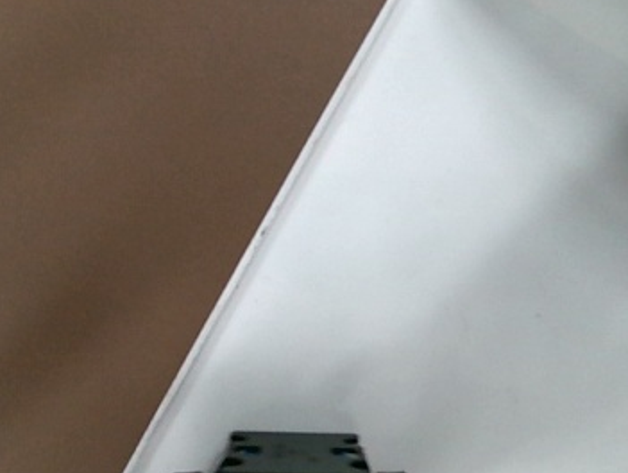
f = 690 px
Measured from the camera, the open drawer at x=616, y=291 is 7.1 in away.
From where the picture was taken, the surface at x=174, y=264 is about 14.8 in away.
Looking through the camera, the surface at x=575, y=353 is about 7.2 in away.
